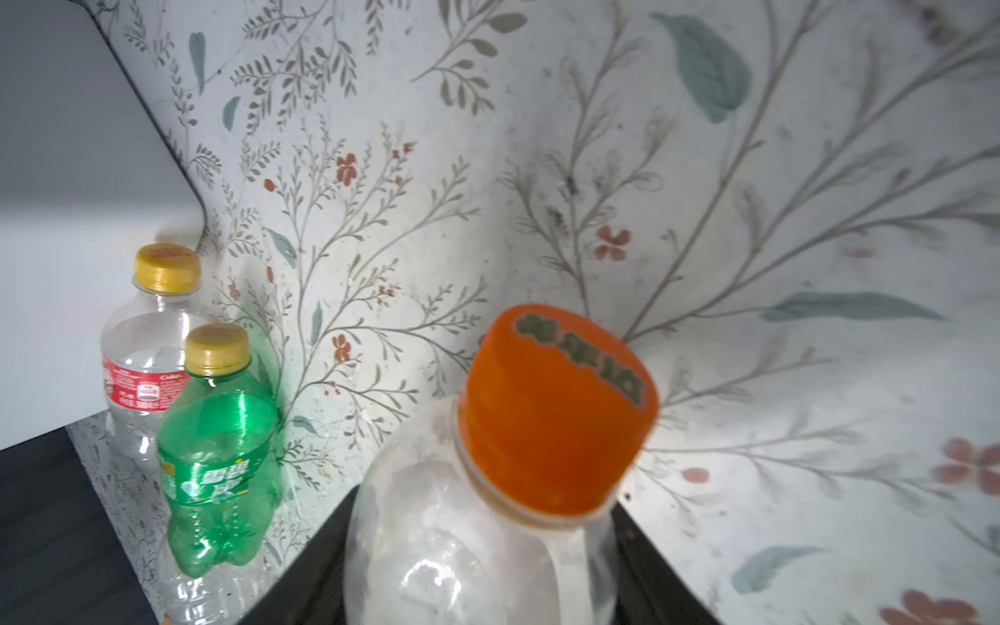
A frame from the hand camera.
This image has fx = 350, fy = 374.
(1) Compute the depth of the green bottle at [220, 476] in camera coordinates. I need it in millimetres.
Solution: 203 millimetres.
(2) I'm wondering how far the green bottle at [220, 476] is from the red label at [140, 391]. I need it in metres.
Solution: About 0.073 metres, straight-line.
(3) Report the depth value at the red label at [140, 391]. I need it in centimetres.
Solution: 21.5 centimetres.
